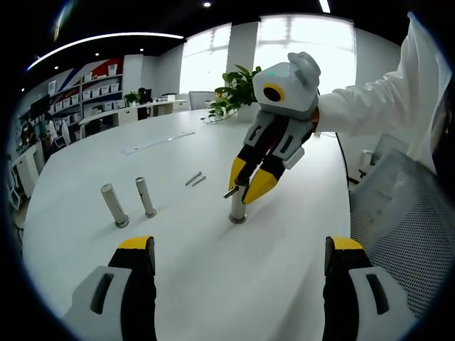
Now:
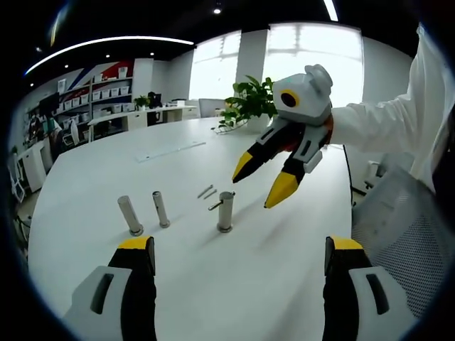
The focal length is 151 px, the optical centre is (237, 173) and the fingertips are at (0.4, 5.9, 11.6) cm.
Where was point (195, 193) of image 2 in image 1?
[183, 181]
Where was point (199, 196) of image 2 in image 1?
[187, 183]
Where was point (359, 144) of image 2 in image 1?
[348, 130]
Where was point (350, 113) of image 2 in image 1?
[337, 99]
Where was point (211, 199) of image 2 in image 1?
[200, 187]
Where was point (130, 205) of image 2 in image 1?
[114, 195]
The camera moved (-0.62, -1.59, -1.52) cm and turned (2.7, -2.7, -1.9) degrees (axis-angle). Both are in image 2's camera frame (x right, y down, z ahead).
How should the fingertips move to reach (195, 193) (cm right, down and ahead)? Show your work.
Match in image 1: (183, 181)
Lens distortion: small
Without the rotation = (183, 181) rotated by (-2.7, 2.7, 1.9) degrees = (190, 186)
Disparity in y = 186 - 193 = -7 px, too small to triangulate
Estimated depth ≈ 30.5 cm
Right of the camera ≈ -8.8 cm
Down from the camera ≈ 4.2 cm
Offset = (right, down, depth) - fingertips = (-8.8, 4.2, 30.5) - (0.4, 5.9, 11.6) = (-9.2, -1.7, 18.9) cm
Between the fingers? no
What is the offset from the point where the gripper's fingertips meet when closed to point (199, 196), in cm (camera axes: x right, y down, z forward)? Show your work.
Match in image 1: (187, 183)
Lens distortion: small
Without the rotation = (187, 183) rotated by (-2.7, 2.7, 1.9) degrees = (194, 188)
Disparity in y = 188 - 196 = -8 px, too small to triangulate
Estimated depth ≈ 29.8 cm
Right of the camera ≈ -7.7 cm
Down from the camera ≈ 4.7 cm
Offset = (right, down, depth) - fingertips = (-7.7, 4.7, 29.8) - (0.4, 5.9, 11.6) = (-8.1, -1.2, 18.2) cm
Between the fingers? no
